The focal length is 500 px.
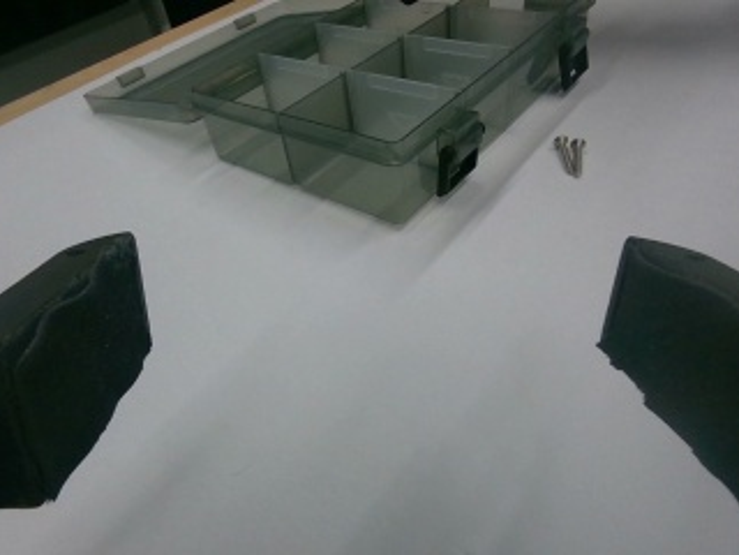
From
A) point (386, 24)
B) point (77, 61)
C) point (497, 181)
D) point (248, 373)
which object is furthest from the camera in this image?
point (77, 61)

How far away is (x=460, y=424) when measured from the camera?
0.501 ft

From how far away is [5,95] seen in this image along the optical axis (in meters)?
1.372

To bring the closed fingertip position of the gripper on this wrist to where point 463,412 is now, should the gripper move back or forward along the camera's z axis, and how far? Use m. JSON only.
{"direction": "forward", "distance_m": 0.044}

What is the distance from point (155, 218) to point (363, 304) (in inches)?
4.88

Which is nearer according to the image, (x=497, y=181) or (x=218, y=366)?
(x=218, y=366)

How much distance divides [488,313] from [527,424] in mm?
44

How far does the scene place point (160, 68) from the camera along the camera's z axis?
38.0cm

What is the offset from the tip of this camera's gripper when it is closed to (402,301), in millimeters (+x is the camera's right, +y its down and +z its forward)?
(9, 7, 79)

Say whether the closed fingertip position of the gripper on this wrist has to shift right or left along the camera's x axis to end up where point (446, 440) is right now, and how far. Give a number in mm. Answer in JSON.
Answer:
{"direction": "right", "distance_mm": 20}

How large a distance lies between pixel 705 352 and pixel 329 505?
0.337 ft

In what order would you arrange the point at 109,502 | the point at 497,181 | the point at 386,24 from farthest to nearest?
the point at 386,24
the point at 497,181
the point at 109,502

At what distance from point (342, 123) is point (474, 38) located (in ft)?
0.350

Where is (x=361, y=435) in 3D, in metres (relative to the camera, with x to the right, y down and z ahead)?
(-0.003, 0.048, 0.152)

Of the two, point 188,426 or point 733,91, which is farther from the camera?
point 733,91

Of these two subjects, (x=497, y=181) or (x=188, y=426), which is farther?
(x=497, y=181)

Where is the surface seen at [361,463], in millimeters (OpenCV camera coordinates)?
(-3, 54, 146)

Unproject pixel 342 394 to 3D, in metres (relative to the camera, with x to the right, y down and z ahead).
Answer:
(-0.009, 0.038, 0.163)

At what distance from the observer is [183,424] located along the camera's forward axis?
160mm

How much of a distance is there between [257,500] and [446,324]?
85 millimetres

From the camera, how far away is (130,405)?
16.7cm

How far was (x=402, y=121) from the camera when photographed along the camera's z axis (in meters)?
0.237

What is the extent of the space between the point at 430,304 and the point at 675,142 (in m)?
0.157

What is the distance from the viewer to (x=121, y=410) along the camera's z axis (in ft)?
0.545

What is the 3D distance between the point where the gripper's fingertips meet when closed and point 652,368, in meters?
0.053

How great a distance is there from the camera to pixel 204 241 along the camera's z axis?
228 mm

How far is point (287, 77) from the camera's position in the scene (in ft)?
0.883
